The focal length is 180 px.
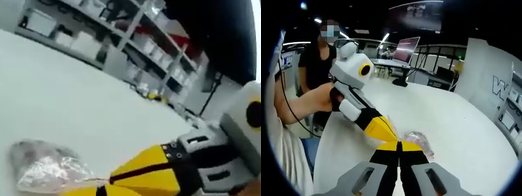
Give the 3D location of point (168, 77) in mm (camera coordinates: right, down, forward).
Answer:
(793, -428, 3572)

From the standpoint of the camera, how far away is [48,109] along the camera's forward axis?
0.943 ft

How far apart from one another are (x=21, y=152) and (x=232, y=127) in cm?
20.9

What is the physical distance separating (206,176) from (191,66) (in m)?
4.246

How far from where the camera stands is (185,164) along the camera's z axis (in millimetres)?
137

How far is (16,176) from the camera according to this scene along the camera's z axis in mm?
121

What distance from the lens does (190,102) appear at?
455.0 cm

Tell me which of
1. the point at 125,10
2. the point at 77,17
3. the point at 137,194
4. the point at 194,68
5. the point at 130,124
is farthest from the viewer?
the point at 194,68

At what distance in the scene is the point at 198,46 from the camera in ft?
13.514

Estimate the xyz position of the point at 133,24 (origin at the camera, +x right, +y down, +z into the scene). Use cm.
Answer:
(7.8, -107.2, 244.7)

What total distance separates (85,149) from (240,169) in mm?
204

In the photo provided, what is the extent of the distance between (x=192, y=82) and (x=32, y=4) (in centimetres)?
406.6

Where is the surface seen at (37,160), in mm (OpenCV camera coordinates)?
(-82, 56, 136)

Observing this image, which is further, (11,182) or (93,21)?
(93,21)

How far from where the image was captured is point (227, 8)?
107.68 inches

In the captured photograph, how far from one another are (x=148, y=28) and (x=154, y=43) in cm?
30.9

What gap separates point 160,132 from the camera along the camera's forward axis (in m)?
0.618

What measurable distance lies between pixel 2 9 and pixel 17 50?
1.963 m

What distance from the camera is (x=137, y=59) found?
10.632 feet

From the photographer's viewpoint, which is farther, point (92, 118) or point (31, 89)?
point (92, 118)

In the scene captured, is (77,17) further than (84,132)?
Yes

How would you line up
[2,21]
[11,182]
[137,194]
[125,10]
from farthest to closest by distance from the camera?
[125,10] > [2,21] > [11,182] > [137,194]

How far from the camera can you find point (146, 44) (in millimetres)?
2895
